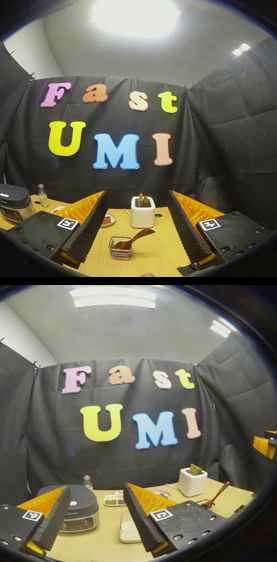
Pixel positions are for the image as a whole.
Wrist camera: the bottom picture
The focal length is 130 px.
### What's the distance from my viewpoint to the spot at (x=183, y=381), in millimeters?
About 1269 millimeters from the camera.

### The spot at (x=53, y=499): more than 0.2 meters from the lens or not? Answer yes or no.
no

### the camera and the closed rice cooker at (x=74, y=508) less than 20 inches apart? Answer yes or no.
yes

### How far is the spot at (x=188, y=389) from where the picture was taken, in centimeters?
125.5 centimeters.

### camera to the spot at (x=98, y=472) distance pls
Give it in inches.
Approximately 34.2 inches.

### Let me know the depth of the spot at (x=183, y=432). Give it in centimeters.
Roughly 109.6 centimeters.

